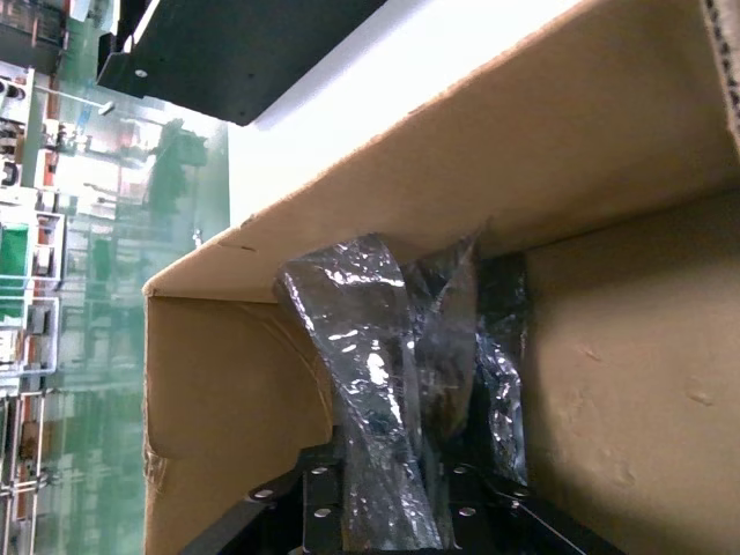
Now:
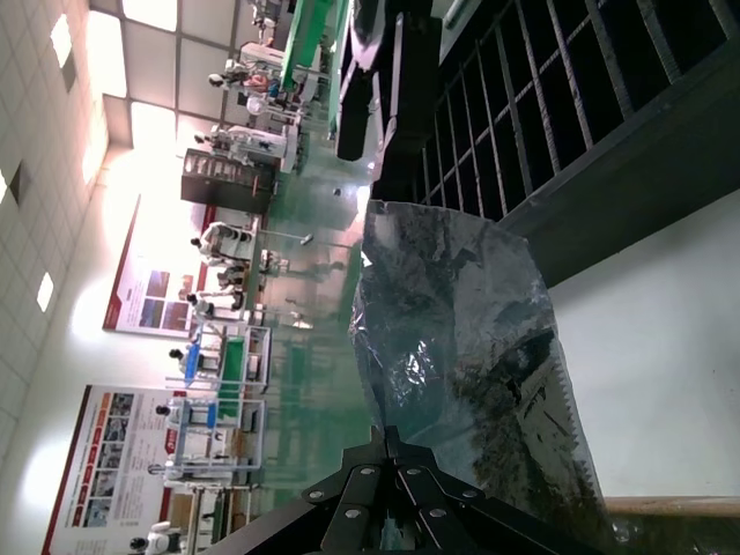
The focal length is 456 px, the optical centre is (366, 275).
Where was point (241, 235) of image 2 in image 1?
[8, 88]
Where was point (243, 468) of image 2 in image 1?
[34, 373]
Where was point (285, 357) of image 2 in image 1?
[84, 250]
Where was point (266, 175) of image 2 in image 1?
[53, 22]
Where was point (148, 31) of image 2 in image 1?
out of view
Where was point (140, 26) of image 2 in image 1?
out of view
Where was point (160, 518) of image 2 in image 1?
out of view
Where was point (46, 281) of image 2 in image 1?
out of view
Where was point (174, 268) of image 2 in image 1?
out of view
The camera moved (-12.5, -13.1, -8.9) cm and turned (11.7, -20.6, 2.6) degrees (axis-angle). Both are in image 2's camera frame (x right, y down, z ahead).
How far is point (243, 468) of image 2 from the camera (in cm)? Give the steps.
Same point in image 1: (34, 373)
Lens distortion: small
With the camera's turn undone = (34, 373) rotated by (-11.7, 20.6, -2.6) degrees = (234, 462)
Disparity in x = 234 - 243 = -9 px, too small to triangulate
Depth by eye: about 610.9 cm
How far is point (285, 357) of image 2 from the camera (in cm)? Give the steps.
Same point in image 1: (84, 250)
Lens distortion: small
With the camera's turn undone = (84, 250) rotated by (-11.7, 20.6, -2.6) degrees = (276, 350)
Disparity in x = 276 - 285 = -9 px, too small to triangulate
Depth by eye: about 570.6 cm
